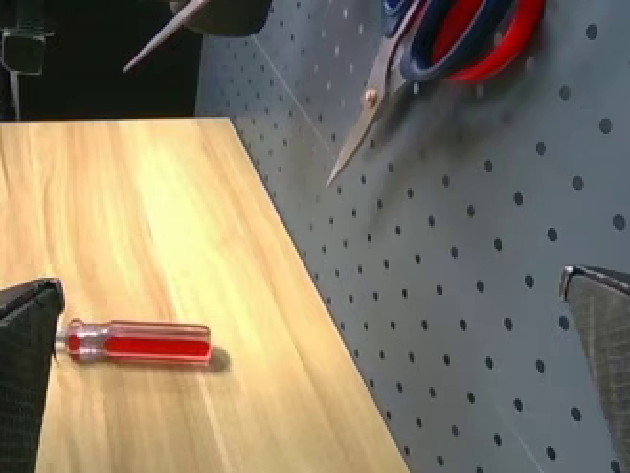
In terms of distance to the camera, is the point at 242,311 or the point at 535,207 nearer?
the point at 535,207

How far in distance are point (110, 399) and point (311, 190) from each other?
0.195 metres

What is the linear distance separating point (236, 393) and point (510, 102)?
0.227 meters

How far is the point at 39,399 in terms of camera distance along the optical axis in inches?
3.64

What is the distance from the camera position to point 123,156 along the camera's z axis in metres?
0.608

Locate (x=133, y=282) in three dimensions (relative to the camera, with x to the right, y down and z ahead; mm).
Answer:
(-121, 31, 492)

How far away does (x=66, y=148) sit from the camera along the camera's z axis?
1.981 feet

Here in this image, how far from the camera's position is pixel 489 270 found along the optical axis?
330 millimetres

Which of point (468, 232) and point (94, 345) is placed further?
point (94, 345)

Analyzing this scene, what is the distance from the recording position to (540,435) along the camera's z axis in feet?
1.013

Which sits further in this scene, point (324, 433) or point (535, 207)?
point (324, 433)

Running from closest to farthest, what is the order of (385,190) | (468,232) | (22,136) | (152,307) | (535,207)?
(535,207), (468,232), (385,190), (152,307), (22,136)

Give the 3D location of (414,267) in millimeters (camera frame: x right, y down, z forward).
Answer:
(50, 16, 391)

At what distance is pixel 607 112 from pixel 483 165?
0.236 feet

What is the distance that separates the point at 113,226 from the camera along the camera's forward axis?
535 mm

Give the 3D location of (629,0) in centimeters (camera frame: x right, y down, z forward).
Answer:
(10.0, -7.6, 25.1)

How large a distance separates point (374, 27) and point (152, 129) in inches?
11.73

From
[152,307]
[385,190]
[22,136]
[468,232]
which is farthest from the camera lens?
[22,136]

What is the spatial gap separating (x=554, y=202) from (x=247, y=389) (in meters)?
0.220

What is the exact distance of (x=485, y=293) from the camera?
335mm

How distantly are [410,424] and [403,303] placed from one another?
65mm

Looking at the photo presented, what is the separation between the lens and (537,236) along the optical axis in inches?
11.83

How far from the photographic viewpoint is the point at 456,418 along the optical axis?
366 millimetres
